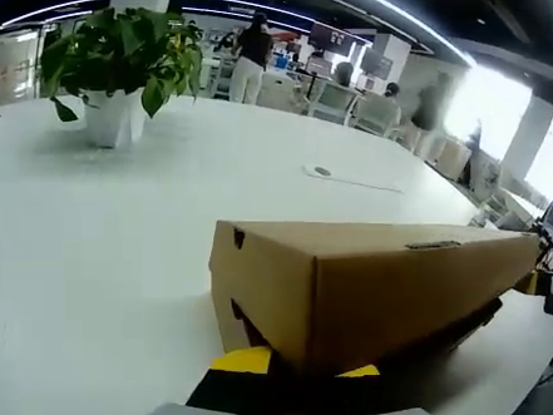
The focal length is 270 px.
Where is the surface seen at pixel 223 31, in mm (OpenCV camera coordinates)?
(-1258, -3995, 4964)

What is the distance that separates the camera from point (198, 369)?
0.612 ft

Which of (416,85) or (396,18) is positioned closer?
(396,18)

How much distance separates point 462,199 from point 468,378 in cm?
77.9

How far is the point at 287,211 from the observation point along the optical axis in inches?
16.80

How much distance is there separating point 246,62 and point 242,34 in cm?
33.6

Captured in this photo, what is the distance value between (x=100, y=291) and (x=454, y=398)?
403 mm

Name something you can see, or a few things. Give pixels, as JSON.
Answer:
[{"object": "counter", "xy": [45, 237]}]

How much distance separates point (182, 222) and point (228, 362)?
0.28 metres

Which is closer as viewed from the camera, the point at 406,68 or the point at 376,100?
the point at 376,100

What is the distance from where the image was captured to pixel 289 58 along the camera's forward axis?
4972 millimetres

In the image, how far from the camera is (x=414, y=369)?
8.73 inches

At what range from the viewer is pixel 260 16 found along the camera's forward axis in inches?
90.19

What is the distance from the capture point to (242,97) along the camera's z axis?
2629 millimetres

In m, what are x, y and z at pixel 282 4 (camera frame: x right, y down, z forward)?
(0.040, -4.725, 4.795)

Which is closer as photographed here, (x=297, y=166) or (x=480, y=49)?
(x=297, y=166)

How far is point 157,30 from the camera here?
1.102 ft

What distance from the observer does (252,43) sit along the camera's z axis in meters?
2.31
